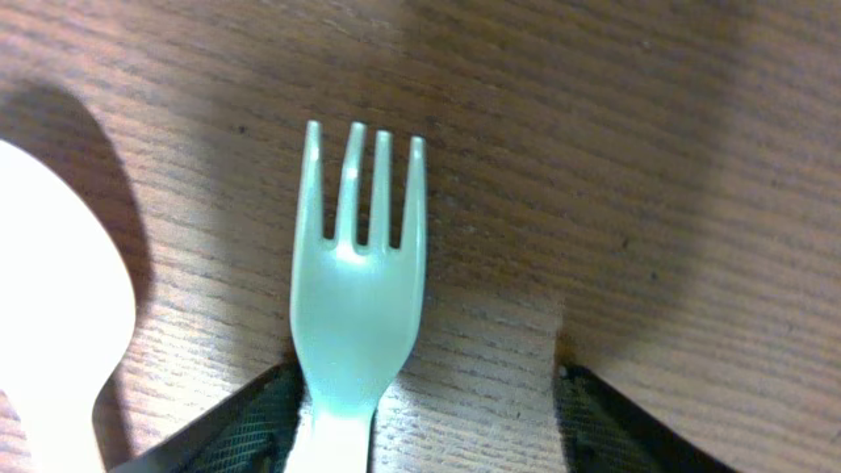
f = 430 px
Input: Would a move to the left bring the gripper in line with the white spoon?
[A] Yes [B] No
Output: A
